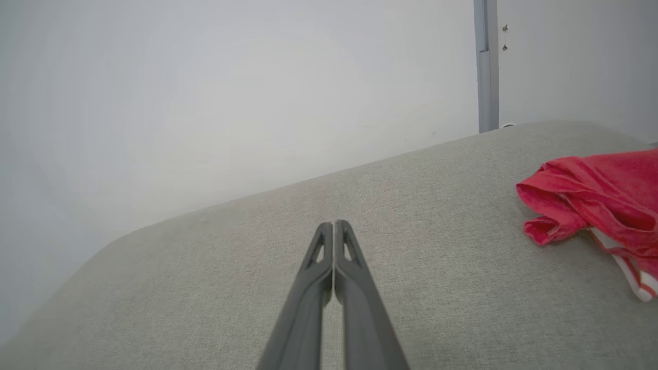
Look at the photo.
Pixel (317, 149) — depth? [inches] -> 25.4
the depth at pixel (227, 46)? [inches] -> 20.8
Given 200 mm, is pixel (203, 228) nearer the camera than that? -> No.
